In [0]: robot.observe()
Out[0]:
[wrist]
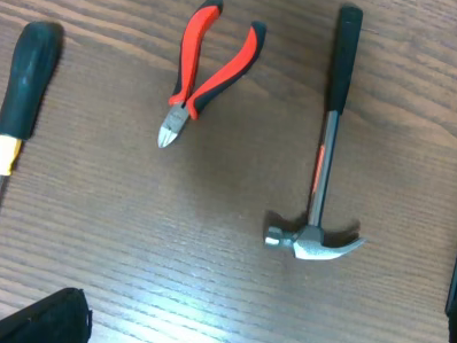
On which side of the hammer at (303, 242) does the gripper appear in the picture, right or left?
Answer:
Left
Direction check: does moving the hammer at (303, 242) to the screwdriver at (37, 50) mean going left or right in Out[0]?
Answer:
Left
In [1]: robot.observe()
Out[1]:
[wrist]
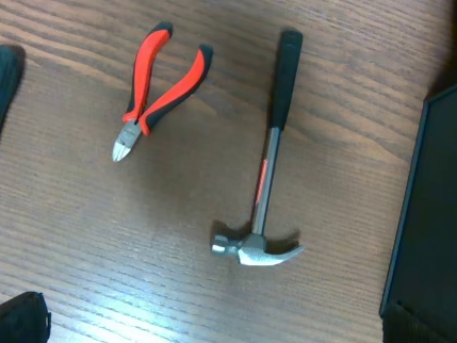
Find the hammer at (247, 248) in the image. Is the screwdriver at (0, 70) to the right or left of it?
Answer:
Left
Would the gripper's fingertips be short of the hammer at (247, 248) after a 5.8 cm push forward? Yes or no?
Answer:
Yes
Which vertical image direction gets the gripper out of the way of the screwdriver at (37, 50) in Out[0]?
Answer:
Down
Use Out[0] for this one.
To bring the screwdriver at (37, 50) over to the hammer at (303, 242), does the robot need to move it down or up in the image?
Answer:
Down
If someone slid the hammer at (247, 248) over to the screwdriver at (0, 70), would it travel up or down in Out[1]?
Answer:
Up
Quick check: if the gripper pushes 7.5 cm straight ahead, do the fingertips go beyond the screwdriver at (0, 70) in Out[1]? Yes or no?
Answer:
No
